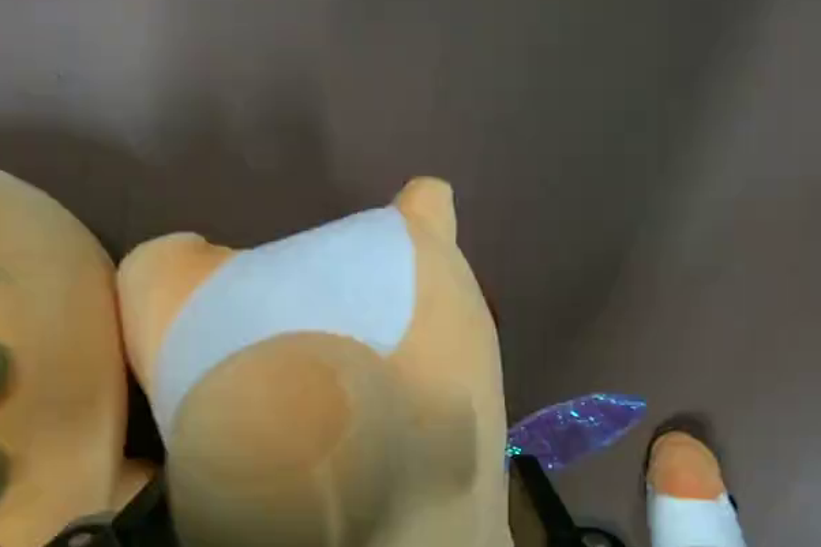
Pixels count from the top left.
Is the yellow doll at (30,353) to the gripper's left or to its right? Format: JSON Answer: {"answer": "left"}
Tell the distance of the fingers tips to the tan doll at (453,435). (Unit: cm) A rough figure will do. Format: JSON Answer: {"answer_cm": 4}
